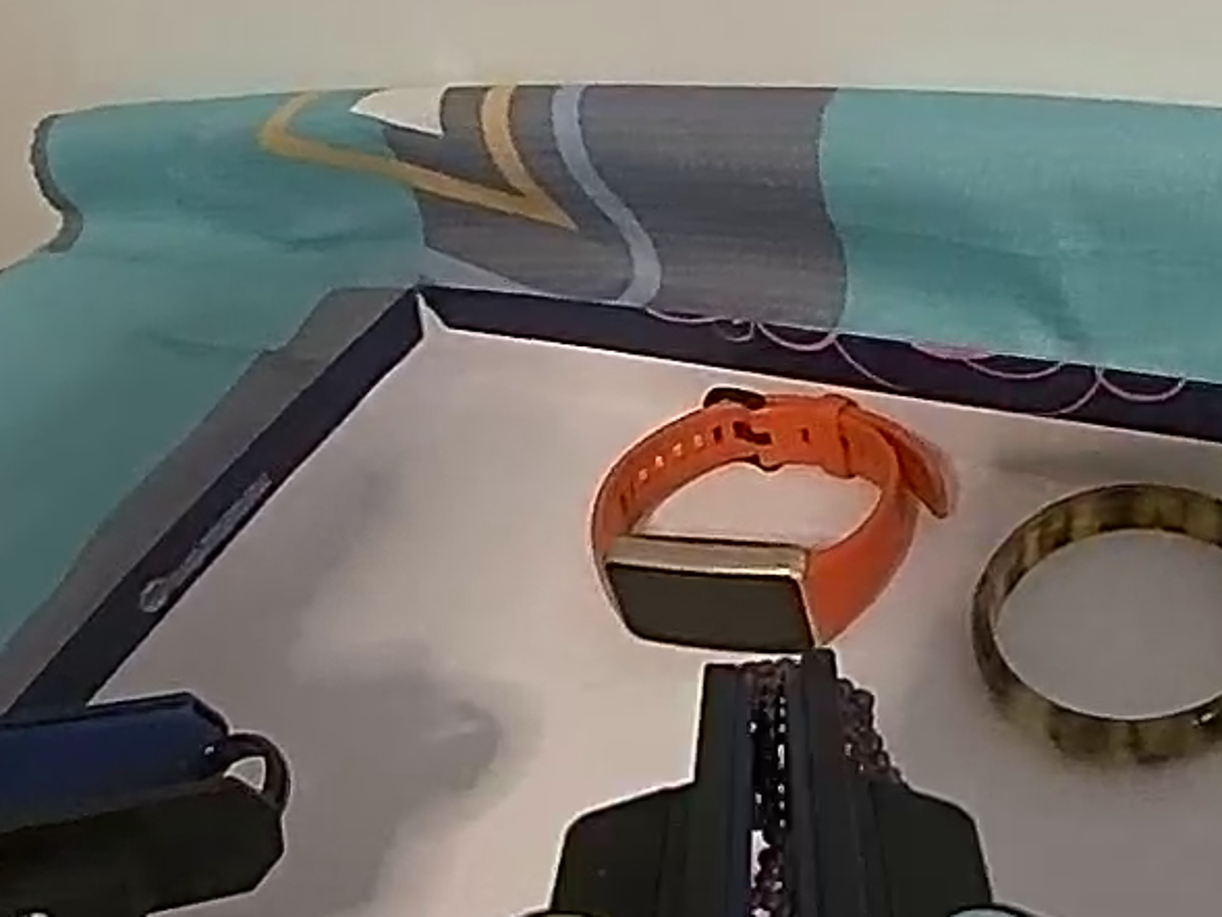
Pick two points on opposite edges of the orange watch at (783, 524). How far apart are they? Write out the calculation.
Real span ~ 6.9 cm
Edges: (592, 512), (913, 533)
Span in pixels = sqrt((913 - 592)**2 + (533 - 512)**2) = 322 px
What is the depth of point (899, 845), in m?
0.09
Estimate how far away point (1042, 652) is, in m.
0.23
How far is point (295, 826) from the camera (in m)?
0.24
